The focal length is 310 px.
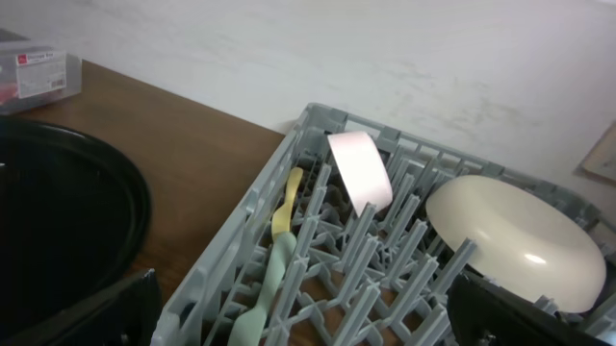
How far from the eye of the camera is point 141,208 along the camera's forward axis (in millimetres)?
338

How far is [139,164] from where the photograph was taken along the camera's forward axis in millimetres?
419

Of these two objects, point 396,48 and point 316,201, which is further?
point 396,48

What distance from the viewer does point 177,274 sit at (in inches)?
11.39

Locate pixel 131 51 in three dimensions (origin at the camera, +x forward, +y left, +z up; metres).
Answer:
(0.658, 0.369, 0.257)

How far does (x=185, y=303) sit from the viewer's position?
17.0 centimetres

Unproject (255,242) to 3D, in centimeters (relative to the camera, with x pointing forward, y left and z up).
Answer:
(31.3, 5.0, -7.1)

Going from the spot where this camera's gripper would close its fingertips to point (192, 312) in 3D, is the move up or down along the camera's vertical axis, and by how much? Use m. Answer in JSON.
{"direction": "down", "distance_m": 0.047}

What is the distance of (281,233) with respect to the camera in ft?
1.114

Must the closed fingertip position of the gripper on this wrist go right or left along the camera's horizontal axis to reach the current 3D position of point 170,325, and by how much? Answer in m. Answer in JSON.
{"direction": "left", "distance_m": 0.062}

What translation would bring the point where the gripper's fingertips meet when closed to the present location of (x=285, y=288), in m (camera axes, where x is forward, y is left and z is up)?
(0.129, 0.014, -0.049)

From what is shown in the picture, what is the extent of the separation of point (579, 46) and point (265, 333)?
0.594m

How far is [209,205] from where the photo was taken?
1.276 feet

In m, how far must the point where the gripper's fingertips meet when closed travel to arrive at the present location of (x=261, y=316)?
0.173

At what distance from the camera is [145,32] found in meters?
0.633

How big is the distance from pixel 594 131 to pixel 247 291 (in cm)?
60.0

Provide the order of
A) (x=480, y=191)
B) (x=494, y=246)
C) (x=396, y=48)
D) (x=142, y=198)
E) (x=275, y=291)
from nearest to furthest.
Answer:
(x=275, y=291)
(x=494, y=246)
(x=142, y=198)
(x=480, y=191)
(x=396, y=48)

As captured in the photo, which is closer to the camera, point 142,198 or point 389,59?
point 142,198

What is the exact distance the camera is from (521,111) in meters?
0.522

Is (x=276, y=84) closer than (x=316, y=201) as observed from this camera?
No

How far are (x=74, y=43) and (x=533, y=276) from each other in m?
0.914

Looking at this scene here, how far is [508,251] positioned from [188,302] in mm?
300

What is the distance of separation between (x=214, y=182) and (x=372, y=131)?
28.7 cm

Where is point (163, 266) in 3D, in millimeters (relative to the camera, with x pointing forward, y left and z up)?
(292, 133, -89)

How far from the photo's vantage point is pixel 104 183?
1.198ft

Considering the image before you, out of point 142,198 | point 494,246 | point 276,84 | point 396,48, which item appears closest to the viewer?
point 494,246

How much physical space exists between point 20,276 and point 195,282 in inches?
7.03
